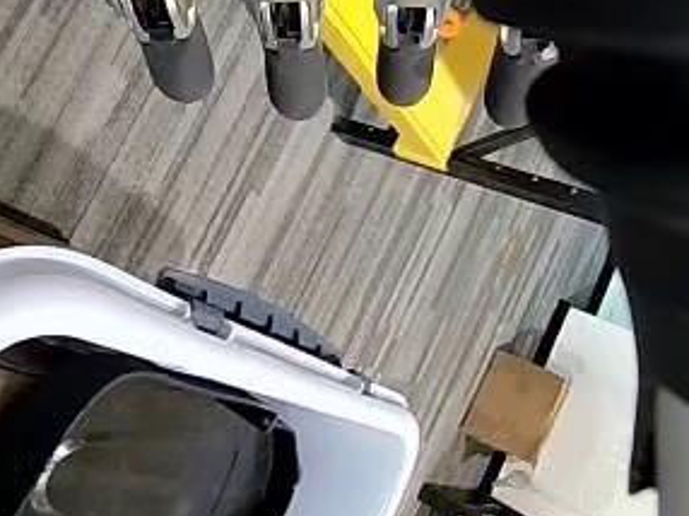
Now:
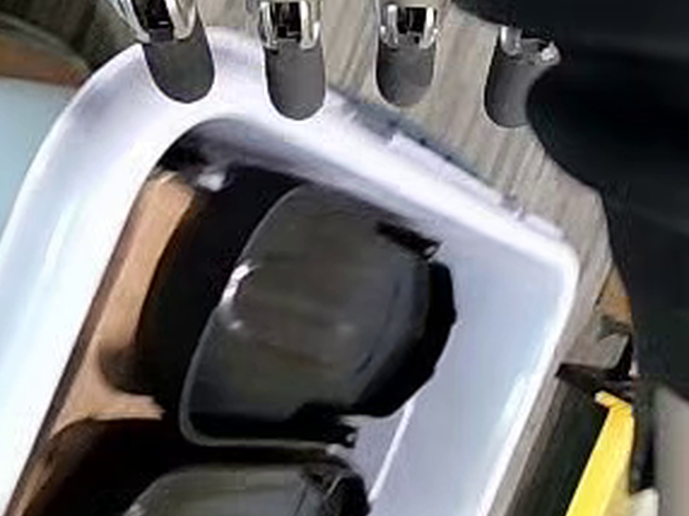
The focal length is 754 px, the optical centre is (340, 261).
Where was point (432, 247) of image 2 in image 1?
[272, 417]
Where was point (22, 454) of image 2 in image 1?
out of view
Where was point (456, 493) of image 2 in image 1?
out of view
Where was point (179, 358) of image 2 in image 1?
out of view
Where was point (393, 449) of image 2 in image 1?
out of view
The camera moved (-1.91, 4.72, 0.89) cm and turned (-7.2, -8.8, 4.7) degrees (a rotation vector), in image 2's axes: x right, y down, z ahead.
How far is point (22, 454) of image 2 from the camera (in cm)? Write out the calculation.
In image 1: out of view, so can't triangulate
Depth ~ 24.3 cm
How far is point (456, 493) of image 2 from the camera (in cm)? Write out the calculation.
In image 1: out of view, so can't triangulate
Depth ~ 57.4 cm
